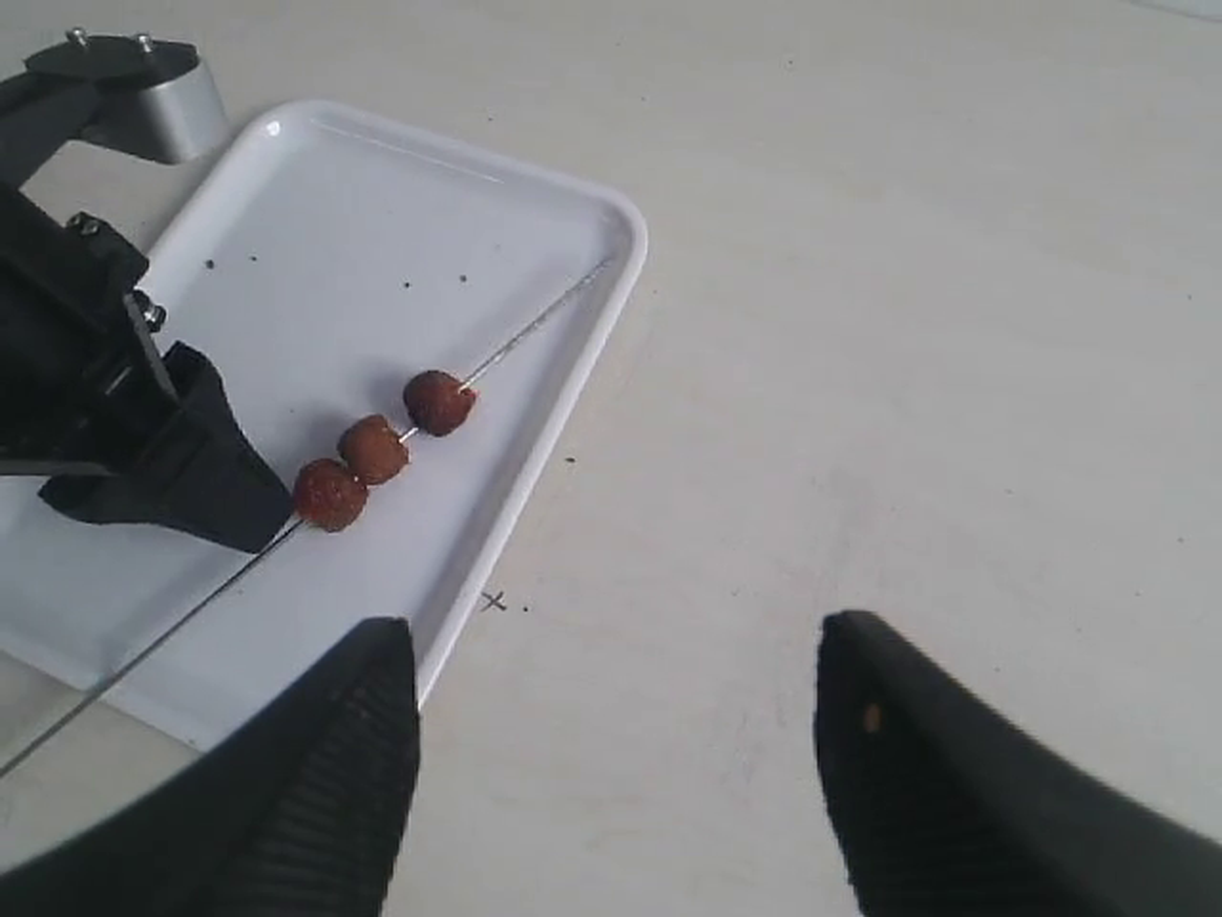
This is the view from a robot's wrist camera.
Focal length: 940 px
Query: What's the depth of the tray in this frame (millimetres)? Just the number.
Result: 422
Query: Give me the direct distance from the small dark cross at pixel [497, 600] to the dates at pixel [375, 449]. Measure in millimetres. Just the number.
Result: 70
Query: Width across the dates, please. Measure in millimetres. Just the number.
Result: 20
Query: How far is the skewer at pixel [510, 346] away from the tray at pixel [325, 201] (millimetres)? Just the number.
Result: 116
